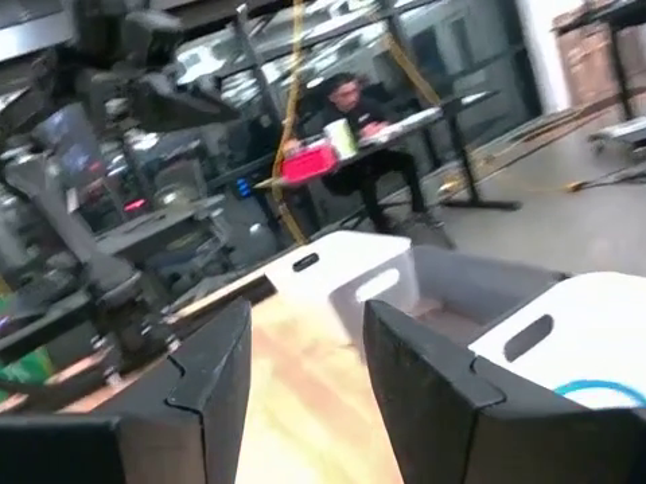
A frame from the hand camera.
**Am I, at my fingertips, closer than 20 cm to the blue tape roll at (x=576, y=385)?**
No

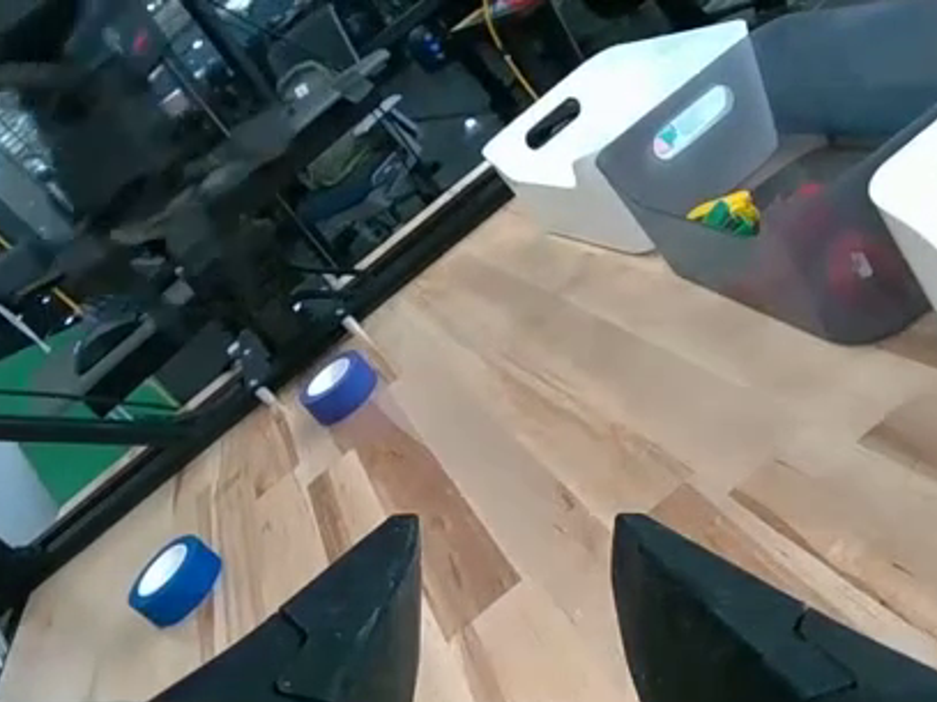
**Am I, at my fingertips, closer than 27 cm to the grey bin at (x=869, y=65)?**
No

